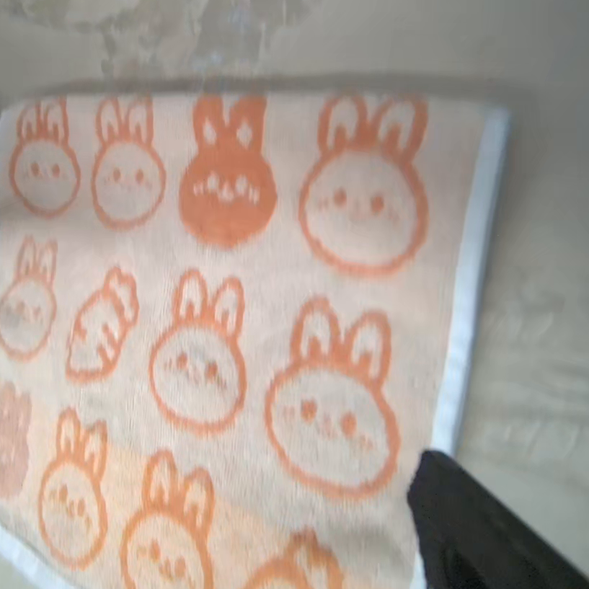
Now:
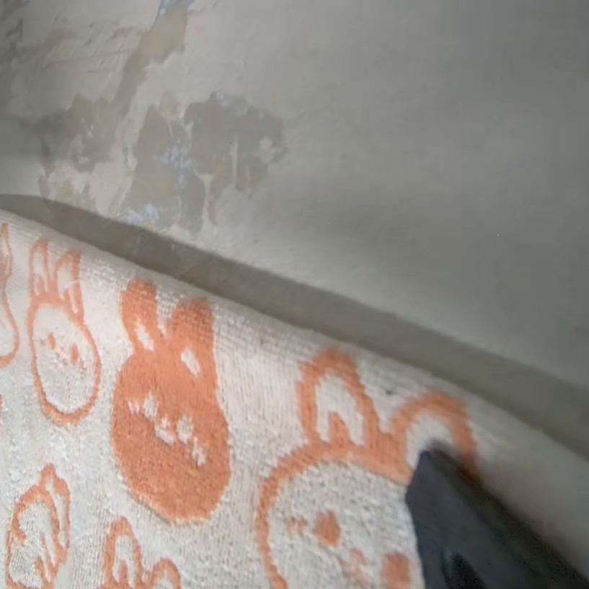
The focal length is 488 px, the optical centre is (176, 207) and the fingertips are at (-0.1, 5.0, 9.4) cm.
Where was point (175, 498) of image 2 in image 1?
[236, 231]
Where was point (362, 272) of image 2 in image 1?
[369, 51]
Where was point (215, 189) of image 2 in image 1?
[270, 30]
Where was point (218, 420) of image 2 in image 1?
[264, 167]
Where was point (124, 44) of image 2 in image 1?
out of view
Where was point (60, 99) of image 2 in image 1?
[126, 0]
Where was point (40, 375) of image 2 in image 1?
[102, 206]
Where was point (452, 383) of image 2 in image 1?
[411, 86]
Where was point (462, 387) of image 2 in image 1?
[420, 89]
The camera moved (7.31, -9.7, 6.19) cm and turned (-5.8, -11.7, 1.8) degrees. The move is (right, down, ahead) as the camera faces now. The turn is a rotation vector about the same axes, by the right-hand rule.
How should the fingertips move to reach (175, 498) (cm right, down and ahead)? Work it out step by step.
In image 1: (236, 231)
Lens distortion: small
Without the rotation = (236, 231) rotated by (5.8, 11.7, -1.8) degrees = (341, 178)
Shift in y = 178 - 498 = -320 px
Pixels from centre = 178 - 207 = -29 px
Depth = (focal length * move down - pixels from centre * move ahead) / shift = (488 * (-9.7) - (-29) * 6.19) / (-320) = (-4733.6 - (-179.51)) / (-320) = -4554.09 / (-320) = 14.2 cm
Right of the camera ~ 0.0 cm
Down from the camera ~ 7.9 cm
Offset = (right, down, depth) - fingertips = (0.0, 7.9, 14.2) - (-0.1, 5.0, 9.4) = (0.1, 2.9, 4.8) cm
Between the fingers? no
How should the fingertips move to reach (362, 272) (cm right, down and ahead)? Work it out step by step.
In image 1: (369, 51)
Lens distortion: small
Without the rotation = (369, 51) rotated by (5.8, 11.7, -1.8) degrees = (501, -36)
Shift in y = -36 - 272 = -308 px
Pixels from centre = -36 - 207 = -243 px
Depth = (focal length * move down - pixels from centre * move ahead) / shift = (488 * (-9.7) - (-243) * 6.19) / (-308) = (-4733.6 - (-1504.17)) / (-308) = -3229.43 / (-308) = 10.5 cm
Right of the camera = (x - centre x) * depth / focal length = (362 - 176) * 10.5 / 488 = 4.0 cm
Down from the camera = (y - centre y) * depth / focal length = (272 - 207) * 10.5 / 488 = 1.4 cm
Offset = (right, down, depth) - fingertips = (4.0, 1.4, 10.5) - (-0.1, 5.0, 9.4) = (4.1, -3.6, 1.1) cm
Between the fingers? no
